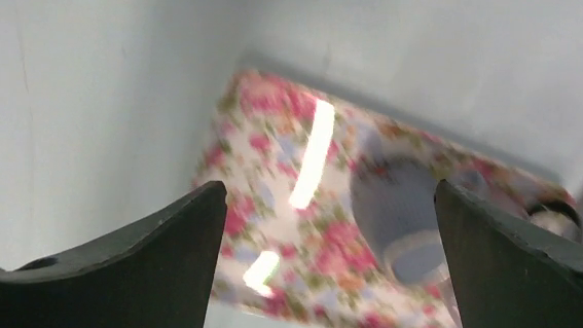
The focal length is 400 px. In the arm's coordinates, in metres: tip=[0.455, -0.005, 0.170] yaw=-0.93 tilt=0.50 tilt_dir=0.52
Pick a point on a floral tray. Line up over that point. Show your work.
Floral tray: at (298, 261)
Where the gripper would land: (319, 82)
Error right in the picture ≈ -0.022 m
Error up in the picture ≈ -0.162 m
Picture right, in the arm's axes = (cos(yaw), sin(yaw)) = (cos(-0.93), sin(-0.93)) = (0.598, -0.802)
Picture up, in the arm's axes = (-sin(yaw), cos(yaw)) = (0.802, 0.598)
Move = error right × picture right + error up × picture up = -0.022 × (0.598, -0.802) + (-0.162) × (0.802, 0.598) = (-0.143, -0.079) m
Goal = tip + move = (0.455, -0.005) + (-0.143, -0.079) = (0.312, -0.084) m
Length of the move = √((-0.143)² + (-0.079)²) = 0.163 m
Already lined up (within 0.02 m)? 0.163 ≥ 0.02, so no
